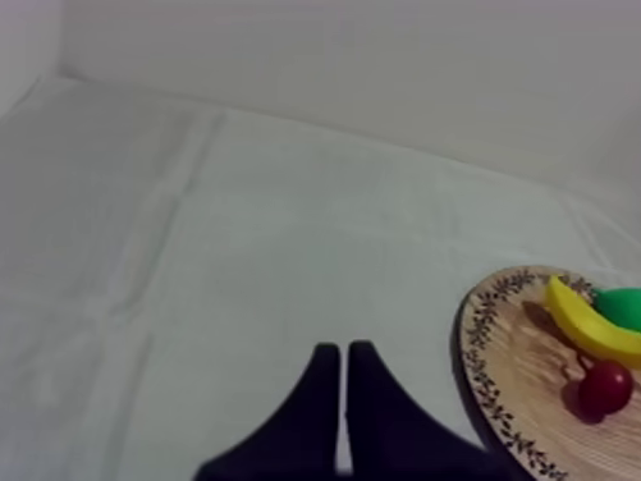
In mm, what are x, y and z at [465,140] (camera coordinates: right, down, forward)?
(213, -149, 699)

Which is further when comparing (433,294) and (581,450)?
(433,294)

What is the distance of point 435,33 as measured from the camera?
0.619 meters

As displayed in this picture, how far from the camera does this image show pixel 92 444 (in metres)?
0.253

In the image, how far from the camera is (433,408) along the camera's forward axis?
0.339m

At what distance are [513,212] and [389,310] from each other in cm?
30.2

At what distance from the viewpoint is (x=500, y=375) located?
372 mm

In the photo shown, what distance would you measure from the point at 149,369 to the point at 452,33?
0.563 m

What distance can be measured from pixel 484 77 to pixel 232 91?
13.99 inches

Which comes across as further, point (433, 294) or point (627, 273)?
point (627, 273)

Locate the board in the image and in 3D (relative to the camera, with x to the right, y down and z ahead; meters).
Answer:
[518, 385], at (0.161, 0.119, 0.369)

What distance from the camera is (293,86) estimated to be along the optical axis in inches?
25.92

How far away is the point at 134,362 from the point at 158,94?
457 mm

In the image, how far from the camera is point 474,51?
630mm

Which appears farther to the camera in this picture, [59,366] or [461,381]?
[461,381]

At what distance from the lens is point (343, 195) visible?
21.66 inches

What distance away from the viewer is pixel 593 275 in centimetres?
56.4

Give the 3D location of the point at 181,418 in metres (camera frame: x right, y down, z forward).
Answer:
(-0.087, 0.111, 0.286)
